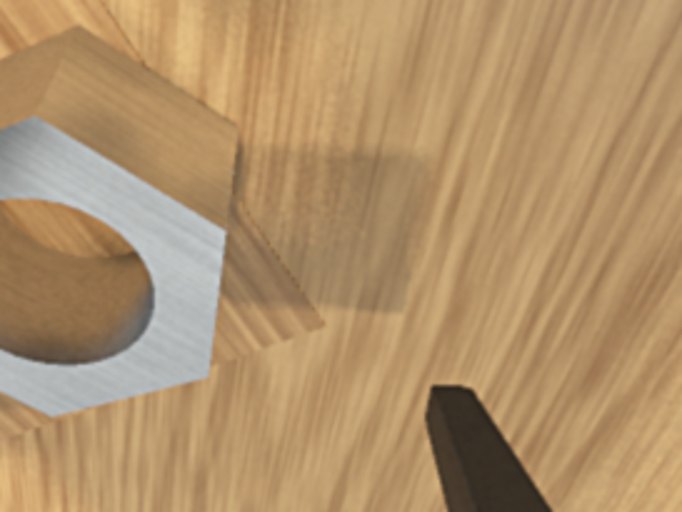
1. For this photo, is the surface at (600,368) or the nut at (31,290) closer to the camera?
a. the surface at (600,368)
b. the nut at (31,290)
b
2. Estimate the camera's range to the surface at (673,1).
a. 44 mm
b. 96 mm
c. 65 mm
b
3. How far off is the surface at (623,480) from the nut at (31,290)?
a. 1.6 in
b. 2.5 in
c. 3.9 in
c
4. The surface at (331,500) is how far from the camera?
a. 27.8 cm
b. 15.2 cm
b
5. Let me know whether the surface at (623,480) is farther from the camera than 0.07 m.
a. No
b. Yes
b
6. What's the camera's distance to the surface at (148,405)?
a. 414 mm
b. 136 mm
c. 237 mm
b
